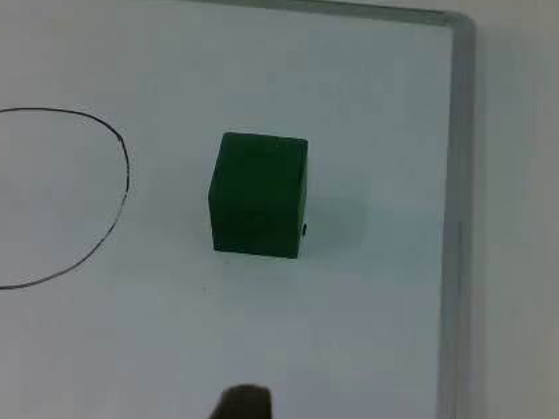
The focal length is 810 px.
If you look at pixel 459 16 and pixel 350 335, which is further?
pixel 459 16

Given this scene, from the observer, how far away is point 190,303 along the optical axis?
447mm

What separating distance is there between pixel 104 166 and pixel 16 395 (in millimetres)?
161

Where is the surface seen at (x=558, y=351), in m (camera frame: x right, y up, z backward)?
(0.148, -0.076, -0.428)

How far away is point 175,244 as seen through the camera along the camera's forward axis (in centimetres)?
47.5

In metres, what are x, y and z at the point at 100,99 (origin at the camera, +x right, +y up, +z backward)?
(-0.121, 0.075, -0.560)

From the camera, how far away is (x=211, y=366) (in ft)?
1.384

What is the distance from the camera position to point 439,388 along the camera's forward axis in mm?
411

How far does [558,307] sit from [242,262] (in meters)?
0.178

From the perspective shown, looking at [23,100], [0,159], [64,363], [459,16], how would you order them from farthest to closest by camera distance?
[459,16] > [23,100] > [0,159] > [64,363]

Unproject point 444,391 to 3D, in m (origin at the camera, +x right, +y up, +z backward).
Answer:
(0.084, -0.093, -0.410)

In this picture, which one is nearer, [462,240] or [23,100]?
[462,240]

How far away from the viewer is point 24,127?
0.544m

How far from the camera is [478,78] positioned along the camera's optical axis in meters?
0.573

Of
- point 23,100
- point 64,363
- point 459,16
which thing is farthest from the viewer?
point 459,16

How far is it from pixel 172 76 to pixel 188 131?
0.057m

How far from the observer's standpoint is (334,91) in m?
0.561

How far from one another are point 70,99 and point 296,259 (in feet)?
0.679

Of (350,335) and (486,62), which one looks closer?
(350,335)

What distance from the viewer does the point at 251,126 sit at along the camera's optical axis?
54.0 cm

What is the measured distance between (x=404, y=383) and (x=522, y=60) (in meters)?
0.285

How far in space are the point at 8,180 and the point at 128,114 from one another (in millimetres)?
90

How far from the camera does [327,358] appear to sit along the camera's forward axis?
423 mm
